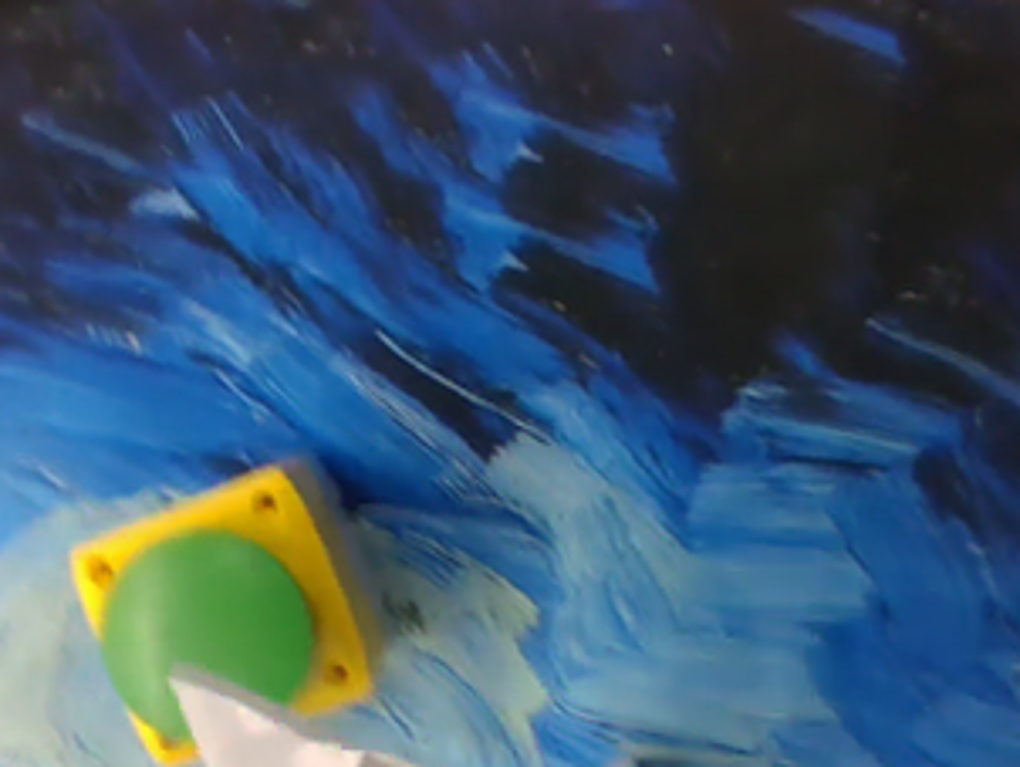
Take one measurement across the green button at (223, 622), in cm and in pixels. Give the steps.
Physical size ≈ 5.6 cm
Edge pixels: (108, 667), (300, 593)
Size in the image = √((300 - 108)² + (667 - 593)²) = 206 px
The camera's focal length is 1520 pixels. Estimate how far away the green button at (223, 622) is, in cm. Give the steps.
Distance from the camera = focal length × physical size / size in the image = 1520 × 5.6 / 206 = 41.3 cm
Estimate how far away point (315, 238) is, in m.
0.485
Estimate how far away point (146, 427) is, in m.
0.497
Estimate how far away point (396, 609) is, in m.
0.492
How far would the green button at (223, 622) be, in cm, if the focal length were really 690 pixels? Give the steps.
Distance from the camera = focal length × physical size / size in the image = 690 × 5.6 / 206 = 18.8 cm
